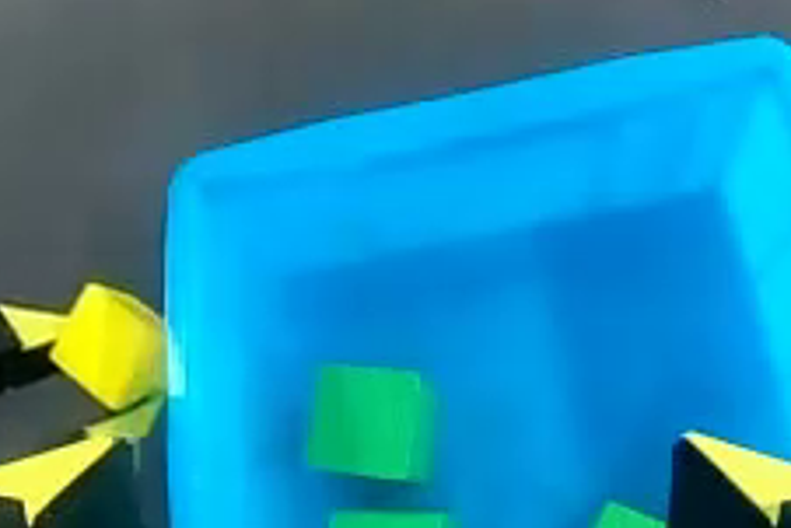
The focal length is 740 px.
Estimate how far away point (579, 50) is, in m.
0.268
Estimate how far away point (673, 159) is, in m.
0.209
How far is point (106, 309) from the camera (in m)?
0.219
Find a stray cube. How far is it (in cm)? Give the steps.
Pixel: (372, 431)
Opposite edges: (314, 414), (432, 431)
Size in the image = sqrt((432 - 314)**2 + (431 - 414)**2) = 119 px
Actual size ~ 3.2 cm
Depth = focal length * actual size / size in the image = 740 * 3.2 / 119 = 19.9 cm
